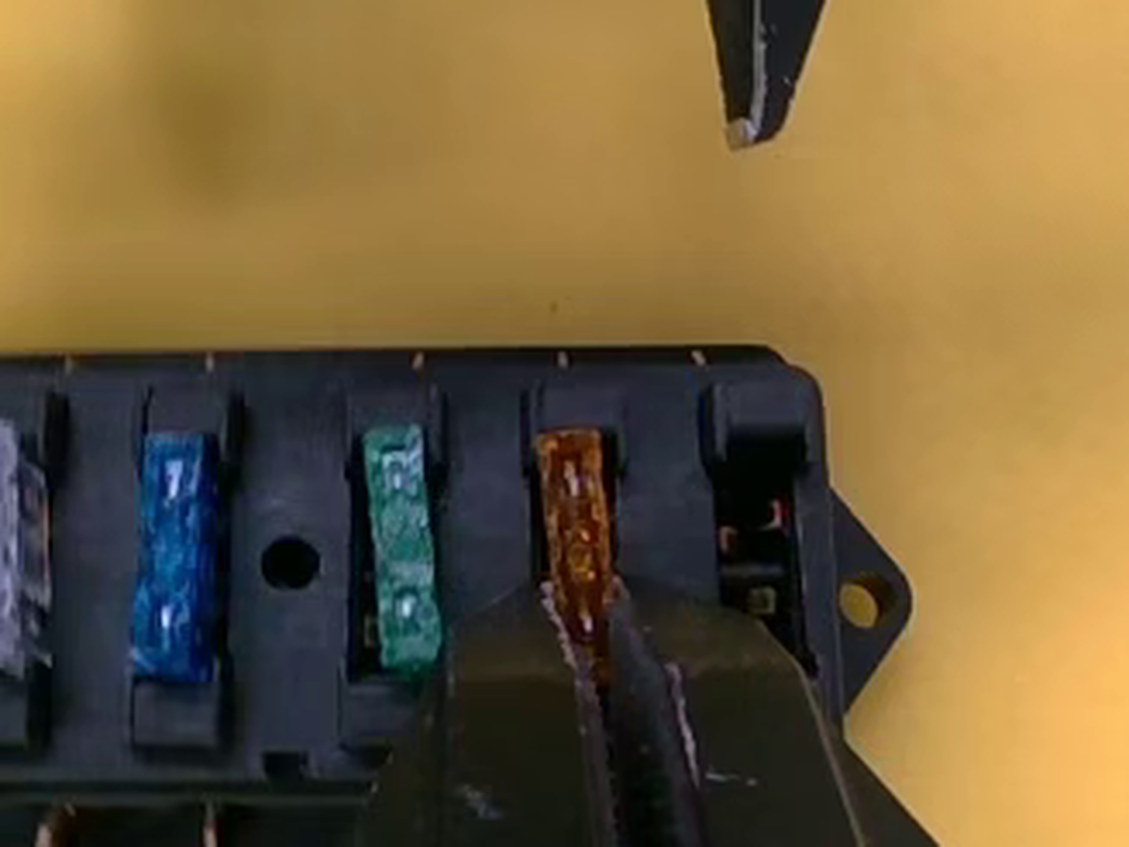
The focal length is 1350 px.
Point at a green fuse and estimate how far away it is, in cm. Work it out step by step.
Pixel: (407, 611)
Endpoints: (390, 427), (414, 677)
Span in pixels = √((414 - 390)² + (677 - 427)²) = 251 px
True span ≈ 2.0 cm
Depth = focal length × true span / span in pixels = 1350 × 2.0 / 251 = 10.8 cm
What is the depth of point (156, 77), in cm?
14.7
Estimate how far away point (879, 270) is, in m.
0.139
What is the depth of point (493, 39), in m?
0.148
